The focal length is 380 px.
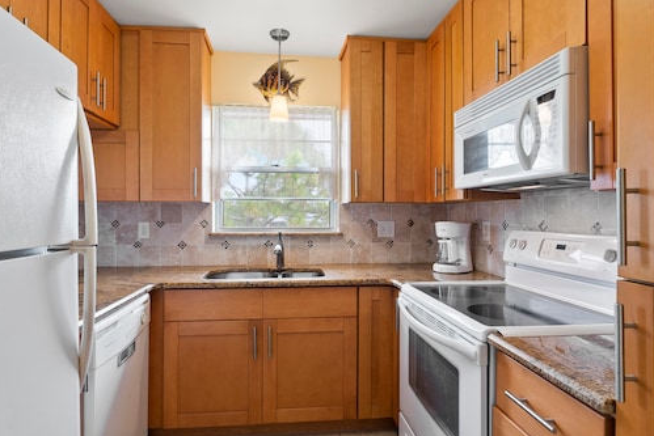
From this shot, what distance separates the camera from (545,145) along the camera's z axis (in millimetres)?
1243

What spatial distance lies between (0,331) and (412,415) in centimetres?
164

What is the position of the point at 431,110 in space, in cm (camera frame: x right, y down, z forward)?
(66, -68, 238)

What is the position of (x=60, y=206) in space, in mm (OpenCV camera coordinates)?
(-574, -26, 800)

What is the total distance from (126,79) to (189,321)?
58.7 inches

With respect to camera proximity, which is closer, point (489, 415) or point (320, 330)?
point (489, 415)

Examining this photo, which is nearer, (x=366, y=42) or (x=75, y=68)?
(x=75, y=68)

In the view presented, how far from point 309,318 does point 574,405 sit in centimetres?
142

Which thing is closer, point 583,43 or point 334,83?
point 583,43

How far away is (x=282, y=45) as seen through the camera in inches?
99.0

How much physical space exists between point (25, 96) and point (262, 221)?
203 cm

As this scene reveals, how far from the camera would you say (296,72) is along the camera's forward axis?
2.71 m

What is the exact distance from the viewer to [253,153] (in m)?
2.70

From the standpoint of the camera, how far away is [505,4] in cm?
159

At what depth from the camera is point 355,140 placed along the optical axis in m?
2.39

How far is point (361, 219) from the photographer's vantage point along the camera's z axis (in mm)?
2726

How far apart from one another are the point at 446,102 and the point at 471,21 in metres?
0.43

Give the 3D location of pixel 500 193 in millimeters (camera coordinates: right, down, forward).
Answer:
(896, -130, 1971)

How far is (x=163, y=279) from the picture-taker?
206 cm

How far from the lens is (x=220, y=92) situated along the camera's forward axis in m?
2.66

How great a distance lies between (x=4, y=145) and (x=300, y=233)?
6.80 feet

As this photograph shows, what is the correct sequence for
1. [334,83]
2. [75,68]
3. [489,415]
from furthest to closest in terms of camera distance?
1. [334,83]
2. [489,415]
3. [75,68]

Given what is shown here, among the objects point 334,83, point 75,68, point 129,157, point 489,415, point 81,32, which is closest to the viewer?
point 75,68
